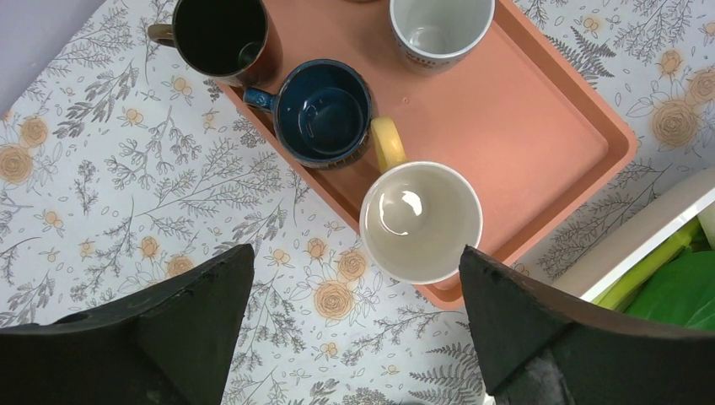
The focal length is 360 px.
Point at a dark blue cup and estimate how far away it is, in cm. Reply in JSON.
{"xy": [321, 103], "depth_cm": 33.1}
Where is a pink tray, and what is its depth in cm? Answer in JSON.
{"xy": [508, 118], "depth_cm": 32.9}
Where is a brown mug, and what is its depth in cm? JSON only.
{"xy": [222, 34], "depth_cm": 27.8}
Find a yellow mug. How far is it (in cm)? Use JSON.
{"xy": [421, 211], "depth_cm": 33.6}
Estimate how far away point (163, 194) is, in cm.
36.4
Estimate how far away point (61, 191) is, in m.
0.369
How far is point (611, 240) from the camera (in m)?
0.326
